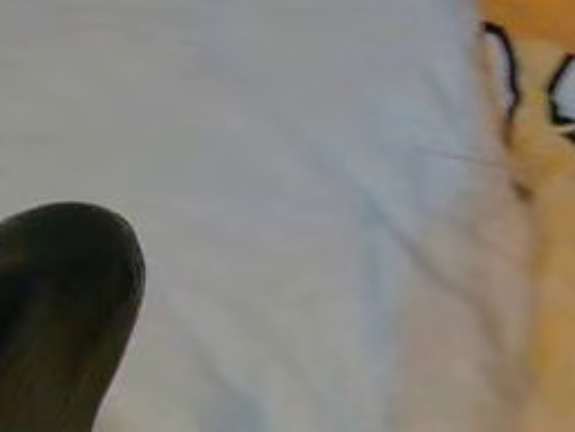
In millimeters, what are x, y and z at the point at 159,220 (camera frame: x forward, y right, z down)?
(379, -52, 2)

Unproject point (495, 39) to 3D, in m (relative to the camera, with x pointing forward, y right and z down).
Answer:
(0.454, 0.107, -0.090)

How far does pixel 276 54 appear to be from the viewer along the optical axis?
0.47 m

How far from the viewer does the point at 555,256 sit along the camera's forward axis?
277 mm

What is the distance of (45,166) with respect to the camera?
408 mm

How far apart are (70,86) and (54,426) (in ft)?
1.29

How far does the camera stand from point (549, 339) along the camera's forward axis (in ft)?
0.85

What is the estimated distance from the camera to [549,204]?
29.5 cm

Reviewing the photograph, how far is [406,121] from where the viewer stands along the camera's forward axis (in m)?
0.42

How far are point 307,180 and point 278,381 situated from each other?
0.11 meters

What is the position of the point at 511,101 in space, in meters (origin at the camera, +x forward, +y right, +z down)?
(0.415, 0.104, -0.053)

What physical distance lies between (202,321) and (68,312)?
0.25 meters

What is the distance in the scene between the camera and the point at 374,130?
0.42m

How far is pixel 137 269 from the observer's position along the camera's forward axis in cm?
10.8

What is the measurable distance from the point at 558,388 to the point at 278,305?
0.396 feet

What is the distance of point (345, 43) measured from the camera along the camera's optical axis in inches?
18.89

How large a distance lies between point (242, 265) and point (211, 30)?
185mm

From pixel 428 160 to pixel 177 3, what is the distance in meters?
0.20
